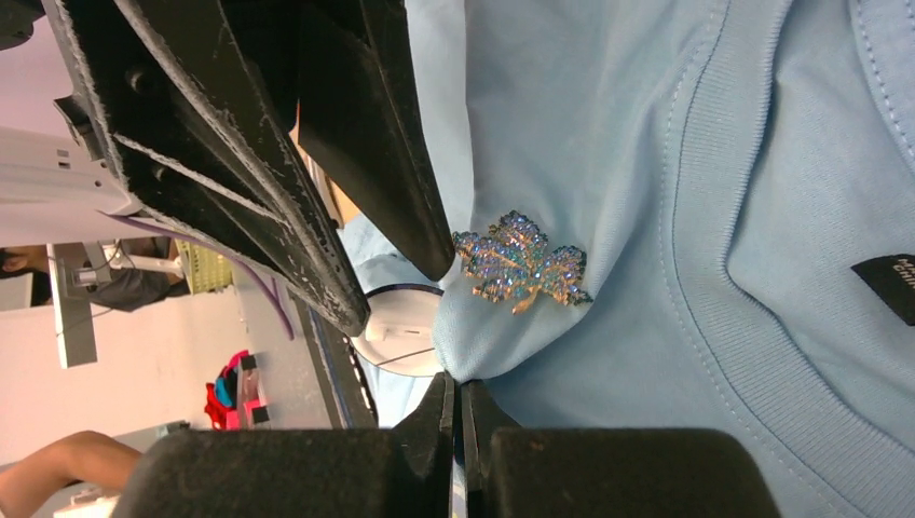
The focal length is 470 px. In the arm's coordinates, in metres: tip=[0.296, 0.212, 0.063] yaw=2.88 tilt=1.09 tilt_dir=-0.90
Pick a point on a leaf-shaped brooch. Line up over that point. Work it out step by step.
Leaf-shaped brooch: pixel (506, 259)
Going straight down, the gripper lands at: (521, 363)
Offset right in the picture ≈ 0.008 m, ignoring height (the point only appears left of the landing spot because of the viewpoint)
Offset up in the picture ≈ 0.038 m
Picture right, in the arm's axes = (cos(yaw), sin(yaw)) = (cos(2.88), sin(2.88)) = (-0.966, 0.259)
Picture up, in the arm's axes = (-sin(yaw), cos(yaw)) = (-0.259, -0.966)
Move = offset right * picture right + offset up * picture up = 0.008 * (-0.966, 0.259) + 0.038 * (-0.259, -0.966) = (-0.018, -0.035) m
New position = tip + move = (0.296, 0.212) + (-0.018, -0.035) = (0.278, 0.177) m
Distance to move = sqrt((-0.018)^2 + (-0.035)^2) = 0.039 m
Lined up to begin with (within 0.02 m)? 0.039 >= 0.02, so no
